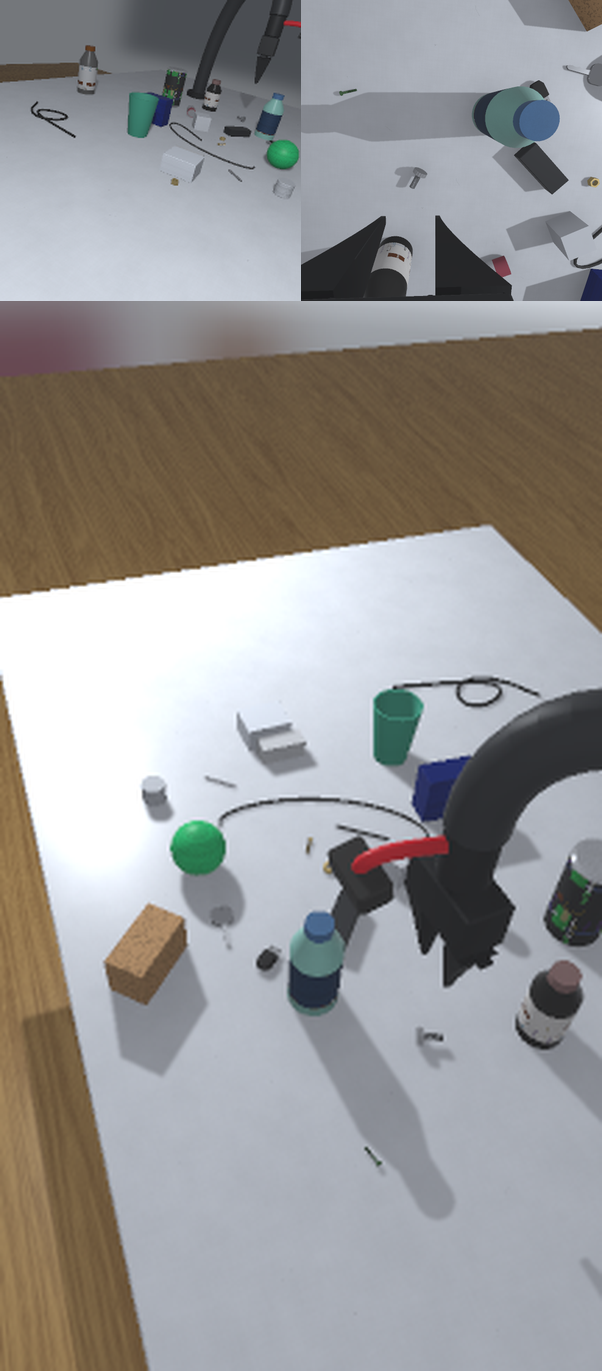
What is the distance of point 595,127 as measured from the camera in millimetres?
293

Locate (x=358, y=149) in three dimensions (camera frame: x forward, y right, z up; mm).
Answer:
(275, -126, 1)

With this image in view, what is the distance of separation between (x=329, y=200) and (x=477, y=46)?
28.7 centimetres

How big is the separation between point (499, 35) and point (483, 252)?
1.008ft

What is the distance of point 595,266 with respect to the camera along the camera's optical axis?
0.337m

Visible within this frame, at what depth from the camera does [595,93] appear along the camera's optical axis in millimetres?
283

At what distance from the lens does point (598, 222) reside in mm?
326

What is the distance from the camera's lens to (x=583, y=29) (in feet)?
0.869

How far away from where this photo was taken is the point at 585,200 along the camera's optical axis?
1.037ft

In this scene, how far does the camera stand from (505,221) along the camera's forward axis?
0.314 m

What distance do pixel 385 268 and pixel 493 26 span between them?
32.1 centimetres

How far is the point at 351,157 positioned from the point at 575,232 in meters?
0.315

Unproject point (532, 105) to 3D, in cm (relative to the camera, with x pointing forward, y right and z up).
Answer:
(15.0, 5.8, 3.2)

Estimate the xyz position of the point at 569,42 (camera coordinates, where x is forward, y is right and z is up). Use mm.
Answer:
(267, 149, 137)

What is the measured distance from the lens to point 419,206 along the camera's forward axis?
29.9cm

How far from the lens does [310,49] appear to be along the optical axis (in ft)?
0.807
